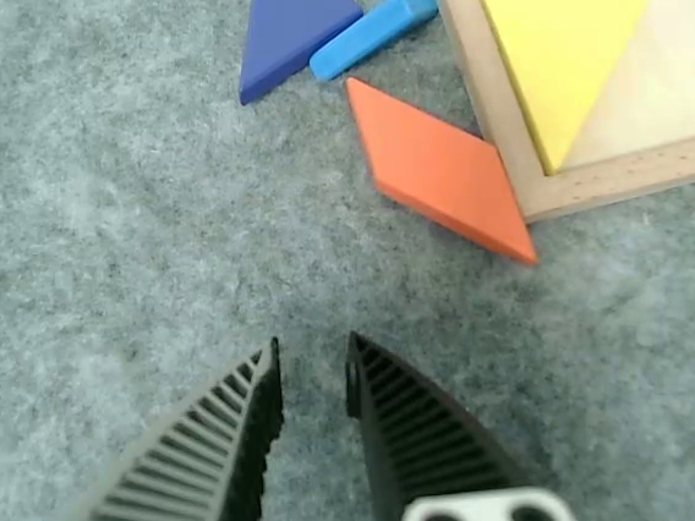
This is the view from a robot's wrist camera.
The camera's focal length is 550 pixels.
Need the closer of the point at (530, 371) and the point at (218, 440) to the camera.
The point at (218, 440)
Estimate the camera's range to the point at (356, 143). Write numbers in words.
Seventeen centimetres
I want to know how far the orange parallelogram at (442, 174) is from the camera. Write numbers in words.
Sixteen centimetres
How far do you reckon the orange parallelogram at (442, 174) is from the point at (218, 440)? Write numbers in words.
Ten centimetres
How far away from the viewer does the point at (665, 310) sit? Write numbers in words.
Fifteen centimetres
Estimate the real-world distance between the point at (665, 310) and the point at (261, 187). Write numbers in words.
Twelve centimetres
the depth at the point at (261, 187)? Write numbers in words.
Seventeen centimetres
